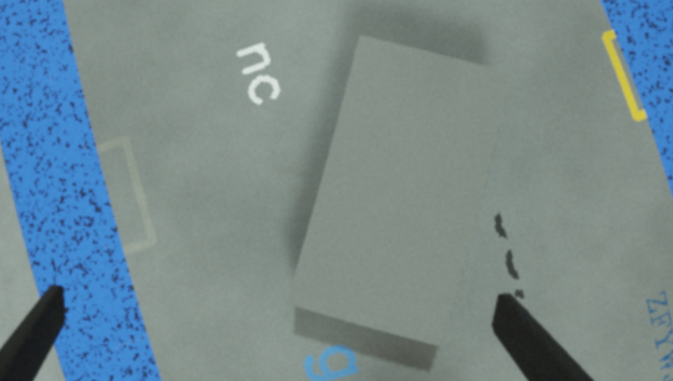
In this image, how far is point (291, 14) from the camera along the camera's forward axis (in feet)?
0.797

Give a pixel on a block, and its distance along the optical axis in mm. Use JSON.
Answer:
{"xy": [400, 191], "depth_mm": 208}

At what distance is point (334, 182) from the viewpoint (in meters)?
0.209

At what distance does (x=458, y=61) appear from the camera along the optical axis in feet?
0.687

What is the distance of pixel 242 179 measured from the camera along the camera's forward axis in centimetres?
24.0

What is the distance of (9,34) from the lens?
0.824 ft

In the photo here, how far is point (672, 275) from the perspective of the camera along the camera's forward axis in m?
0.230

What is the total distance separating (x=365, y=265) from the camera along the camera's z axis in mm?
207
